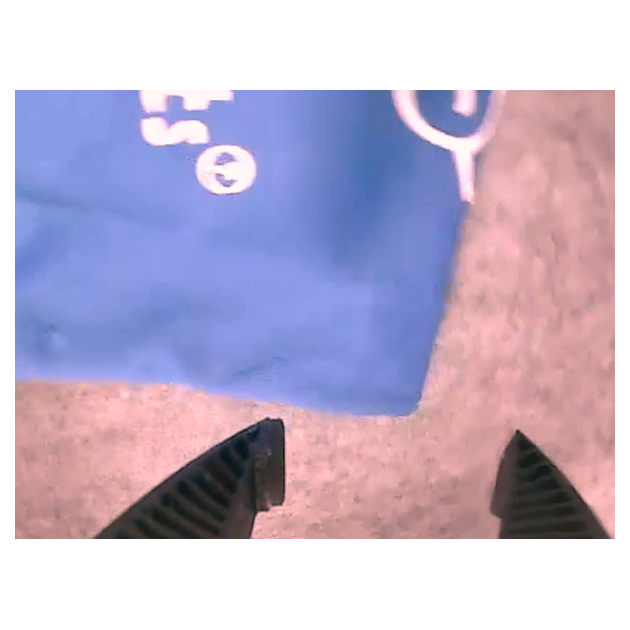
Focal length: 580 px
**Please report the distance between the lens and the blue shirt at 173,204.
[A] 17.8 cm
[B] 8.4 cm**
A

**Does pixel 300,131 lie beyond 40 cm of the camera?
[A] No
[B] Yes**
A

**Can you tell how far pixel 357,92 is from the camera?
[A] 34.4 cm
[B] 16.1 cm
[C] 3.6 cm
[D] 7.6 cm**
B

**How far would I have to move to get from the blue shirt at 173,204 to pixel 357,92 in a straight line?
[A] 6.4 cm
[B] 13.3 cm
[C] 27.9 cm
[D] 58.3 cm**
A

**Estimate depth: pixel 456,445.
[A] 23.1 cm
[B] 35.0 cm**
A

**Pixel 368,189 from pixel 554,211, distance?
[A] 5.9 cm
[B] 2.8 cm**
A

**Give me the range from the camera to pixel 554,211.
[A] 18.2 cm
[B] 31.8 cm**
A

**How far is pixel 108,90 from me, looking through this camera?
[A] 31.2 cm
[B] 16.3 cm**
B

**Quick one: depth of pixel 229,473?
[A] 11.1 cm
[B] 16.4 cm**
A

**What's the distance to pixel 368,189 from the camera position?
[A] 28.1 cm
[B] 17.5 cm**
B

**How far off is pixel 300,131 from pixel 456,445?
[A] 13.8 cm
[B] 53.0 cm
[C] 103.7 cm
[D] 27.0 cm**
A

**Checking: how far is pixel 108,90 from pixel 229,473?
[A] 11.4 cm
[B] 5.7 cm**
A

